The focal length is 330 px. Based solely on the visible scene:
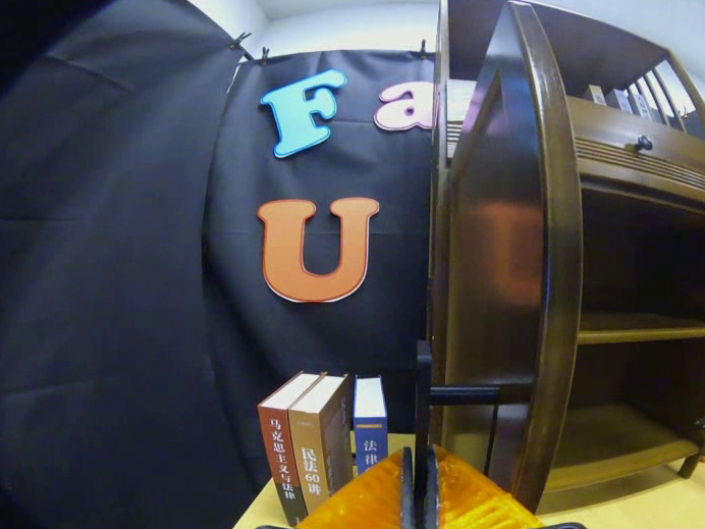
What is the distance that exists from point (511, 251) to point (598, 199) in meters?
0.34

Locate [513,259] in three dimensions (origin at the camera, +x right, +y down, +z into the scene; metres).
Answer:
(0.081, -0.005, 0.150)

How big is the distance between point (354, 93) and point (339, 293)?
65.5cm

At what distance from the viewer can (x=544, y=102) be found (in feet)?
0.38

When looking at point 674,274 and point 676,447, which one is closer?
point 676,447

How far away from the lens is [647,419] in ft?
1.38

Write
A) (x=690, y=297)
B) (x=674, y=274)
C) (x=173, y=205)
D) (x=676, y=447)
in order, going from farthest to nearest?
1. (x=173, y=205)
2. (x=674, y=274)
3. (x=690, y=297)
4. (x=676, y=447)

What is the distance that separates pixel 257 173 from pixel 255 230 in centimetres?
17.7

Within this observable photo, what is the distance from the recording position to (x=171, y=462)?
0.56 metres

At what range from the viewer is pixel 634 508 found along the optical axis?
0.753ft

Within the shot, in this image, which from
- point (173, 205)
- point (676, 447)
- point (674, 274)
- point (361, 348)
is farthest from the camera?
point (361, 348)

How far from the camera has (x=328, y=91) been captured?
849 millimetres

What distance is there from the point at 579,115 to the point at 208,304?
0.89 meters

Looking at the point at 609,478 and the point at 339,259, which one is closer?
the point at 609,478

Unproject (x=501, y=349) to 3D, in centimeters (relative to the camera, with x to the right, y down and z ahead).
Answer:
(8.0, 5.1, 15.7)

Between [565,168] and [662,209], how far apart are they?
0.42 meters

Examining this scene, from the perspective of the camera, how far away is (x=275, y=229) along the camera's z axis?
0.82 meters

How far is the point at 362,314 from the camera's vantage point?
2.584 feet

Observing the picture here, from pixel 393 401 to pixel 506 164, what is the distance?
2.482 ft

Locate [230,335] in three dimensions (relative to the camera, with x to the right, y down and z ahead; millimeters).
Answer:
(-332, 200, 811)

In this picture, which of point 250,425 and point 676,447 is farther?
point 250,425

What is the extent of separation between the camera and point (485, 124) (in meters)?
0.20

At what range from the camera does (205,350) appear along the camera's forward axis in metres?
0.72
